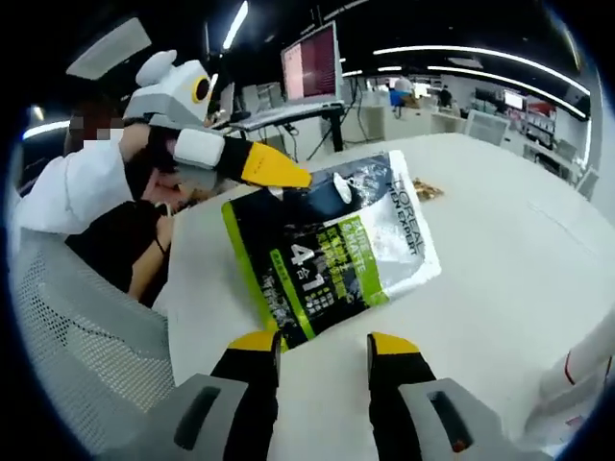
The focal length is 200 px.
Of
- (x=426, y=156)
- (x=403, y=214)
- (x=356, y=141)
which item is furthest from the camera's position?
(x=356, y=141)

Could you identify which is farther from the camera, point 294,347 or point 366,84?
point 366,84

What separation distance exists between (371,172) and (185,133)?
0.14 m

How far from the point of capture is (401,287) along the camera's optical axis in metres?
0.15

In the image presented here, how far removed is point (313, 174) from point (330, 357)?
13.3cm

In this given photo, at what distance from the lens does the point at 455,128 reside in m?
1.76

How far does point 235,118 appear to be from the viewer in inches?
21.79

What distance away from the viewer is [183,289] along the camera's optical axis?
187 mm

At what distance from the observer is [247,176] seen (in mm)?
121

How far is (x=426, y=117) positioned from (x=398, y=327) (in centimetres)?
257.4

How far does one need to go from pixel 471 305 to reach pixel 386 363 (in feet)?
0.37

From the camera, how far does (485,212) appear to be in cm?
22.4

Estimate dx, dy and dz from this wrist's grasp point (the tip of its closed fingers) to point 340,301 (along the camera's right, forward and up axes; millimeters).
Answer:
(3, 13, 11)

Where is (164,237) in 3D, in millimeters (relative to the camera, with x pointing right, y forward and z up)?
(-519, 533, 4)

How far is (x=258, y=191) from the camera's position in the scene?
0.14m

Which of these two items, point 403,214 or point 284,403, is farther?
point 403,214

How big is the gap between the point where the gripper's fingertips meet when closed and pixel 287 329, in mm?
35

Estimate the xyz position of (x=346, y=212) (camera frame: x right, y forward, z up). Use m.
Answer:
(0.019, 0.147, 0.019)

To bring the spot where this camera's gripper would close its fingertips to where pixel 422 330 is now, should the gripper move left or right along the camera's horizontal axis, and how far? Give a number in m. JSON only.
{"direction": "right", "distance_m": 0.065}

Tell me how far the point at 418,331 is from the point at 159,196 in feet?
0.83

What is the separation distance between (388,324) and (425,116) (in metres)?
2.58

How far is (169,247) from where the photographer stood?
1.763 ft

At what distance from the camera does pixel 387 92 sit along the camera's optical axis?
2.23 meters

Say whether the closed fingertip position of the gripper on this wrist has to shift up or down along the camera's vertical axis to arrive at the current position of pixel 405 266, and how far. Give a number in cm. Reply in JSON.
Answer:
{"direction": "up", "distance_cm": 3.3}

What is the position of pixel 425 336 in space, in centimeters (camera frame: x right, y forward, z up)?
(7.7, 12.2, -7.2)

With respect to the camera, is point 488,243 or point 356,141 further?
point 356,141

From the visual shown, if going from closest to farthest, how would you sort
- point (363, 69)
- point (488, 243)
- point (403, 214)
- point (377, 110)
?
point (403, 214)
point (488, 243)
point (377, 110)
point (363, 69)
